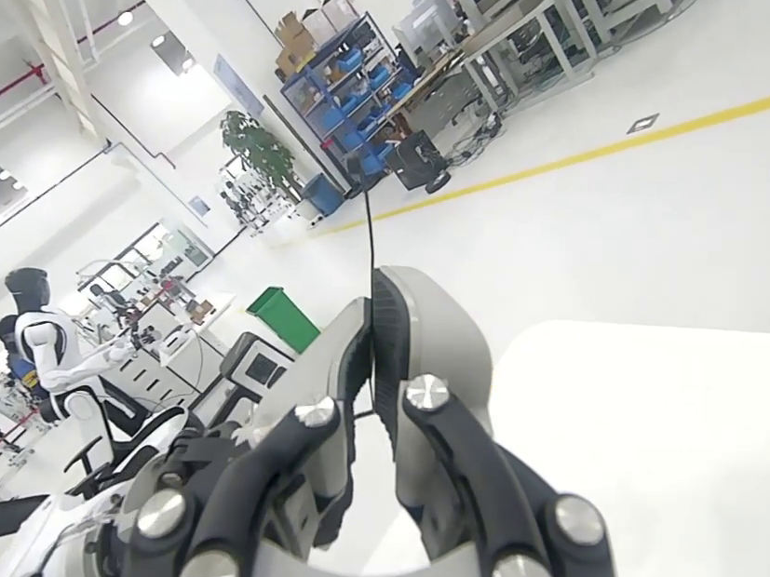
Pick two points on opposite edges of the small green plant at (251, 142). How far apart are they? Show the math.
Actual span ≈ 119.6 cm
Opposite edges: (223, 119), (298, 181)
Span in pixels = √((298 - 223)² + (181 - 119)²) = 97 px
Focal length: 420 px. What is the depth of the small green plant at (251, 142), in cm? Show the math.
Distance from the camera = focal length × actual span / span in pixels = 420 × 119.6 / 97 = 517.9 cm
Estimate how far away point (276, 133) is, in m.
5.100
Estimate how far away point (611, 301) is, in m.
1.392
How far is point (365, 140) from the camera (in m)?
4.716
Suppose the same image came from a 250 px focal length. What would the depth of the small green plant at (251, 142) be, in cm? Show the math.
Distance from the camera = focal length × actual span / span in pixels = 250 × 119.6 / 97 = 308.2 cm
